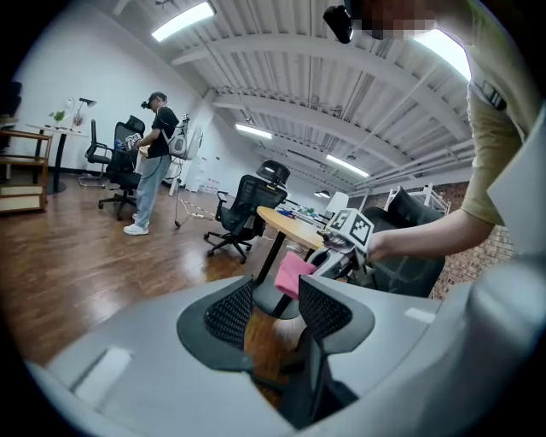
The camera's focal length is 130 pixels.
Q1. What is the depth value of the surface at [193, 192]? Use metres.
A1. Somewhere near 3.521 m.

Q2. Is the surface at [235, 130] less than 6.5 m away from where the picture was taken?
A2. yes

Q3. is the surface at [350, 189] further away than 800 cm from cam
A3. no

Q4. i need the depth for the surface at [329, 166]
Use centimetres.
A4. It's roughly 457.5 cm from the lens.

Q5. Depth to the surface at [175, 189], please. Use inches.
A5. About 110.2 in.

